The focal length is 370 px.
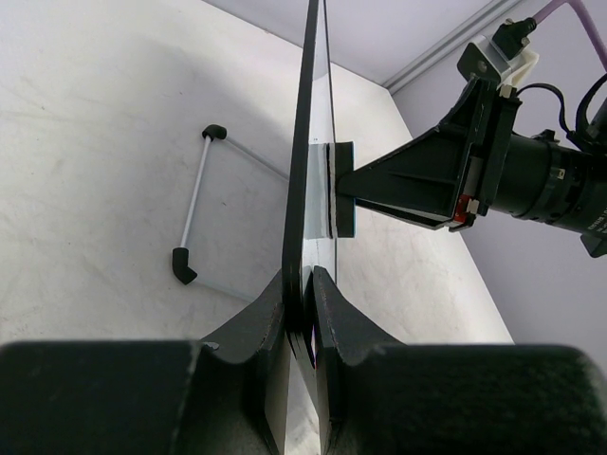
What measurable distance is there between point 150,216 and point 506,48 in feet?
0.946

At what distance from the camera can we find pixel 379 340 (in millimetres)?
78

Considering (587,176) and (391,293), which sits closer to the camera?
(587,176)

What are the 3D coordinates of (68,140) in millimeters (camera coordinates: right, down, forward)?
(-156, -61, 241)

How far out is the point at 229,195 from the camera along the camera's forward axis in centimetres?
32.8

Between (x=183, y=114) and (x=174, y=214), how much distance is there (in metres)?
0.108

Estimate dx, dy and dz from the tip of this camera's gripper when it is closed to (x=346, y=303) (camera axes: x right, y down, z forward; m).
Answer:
(0.013, 0.002, -0.047)

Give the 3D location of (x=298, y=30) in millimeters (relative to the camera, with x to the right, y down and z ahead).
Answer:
(-12, -312, 569)

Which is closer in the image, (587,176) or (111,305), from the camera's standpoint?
(111,305)

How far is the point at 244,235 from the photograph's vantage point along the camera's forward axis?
0.318 metres

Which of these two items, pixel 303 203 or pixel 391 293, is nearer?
pixel 303 203

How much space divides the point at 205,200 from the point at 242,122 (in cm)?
12.4

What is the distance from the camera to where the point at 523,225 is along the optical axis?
750mm

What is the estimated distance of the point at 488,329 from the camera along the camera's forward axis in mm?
645

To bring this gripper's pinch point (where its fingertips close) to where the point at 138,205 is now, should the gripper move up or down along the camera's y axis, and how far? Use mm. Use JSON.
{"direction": "up", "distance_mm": 37}

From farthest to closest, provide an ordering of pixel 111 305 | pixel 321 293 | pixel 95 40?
pixel 95 40
pixel 111 305
pixel 321 293

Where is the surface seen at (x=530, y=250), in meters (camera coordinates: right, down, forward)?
(0.452, 0.035, 0.744)

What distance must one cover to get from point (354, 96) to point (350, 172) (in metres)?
0.438

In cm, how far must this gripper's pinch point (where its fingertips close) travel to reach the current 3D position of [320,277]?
2.3

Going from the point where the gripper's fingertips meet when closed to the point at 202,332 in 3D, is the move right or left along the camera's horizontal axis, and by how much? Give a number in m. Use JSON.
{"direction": "left", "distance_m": 0.068}

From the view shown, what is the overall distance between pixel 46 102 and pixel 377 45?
24.84 inches

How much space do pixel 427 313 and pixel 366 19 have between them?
0.495 meters

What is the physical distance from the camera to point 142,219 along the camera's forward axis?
0.838ft

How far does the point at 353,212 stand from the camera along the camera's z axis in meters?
0.280

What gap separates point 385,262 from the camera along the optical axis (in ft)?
1.563

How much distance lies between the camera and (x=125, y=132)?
10.91 inches

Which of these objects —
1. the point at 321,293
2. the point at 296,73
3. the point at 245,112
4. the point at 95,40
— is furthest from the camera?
the point at 296,73
